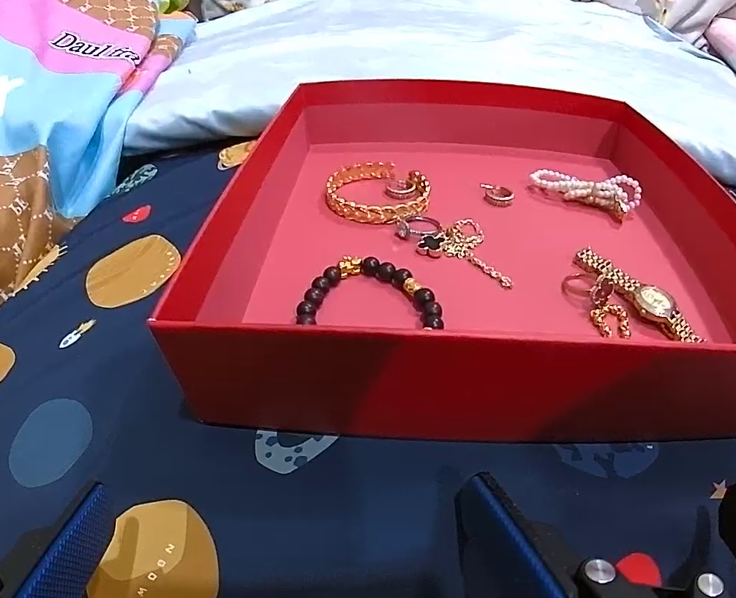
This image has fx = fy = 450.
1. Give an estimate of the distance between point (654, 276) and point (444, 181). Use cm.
Roughly 13cm.
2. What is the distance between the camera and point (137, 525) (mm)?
Roughly 113mm.
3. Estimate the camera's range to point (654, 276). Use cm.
Roughly 20cm.
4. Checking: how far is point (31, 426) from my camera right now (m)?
Roughly 0.14m.
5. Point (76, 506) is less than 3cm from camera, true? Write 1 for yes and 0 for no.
0
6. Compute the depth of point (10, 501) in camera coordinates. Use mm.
Roughly 113mm.
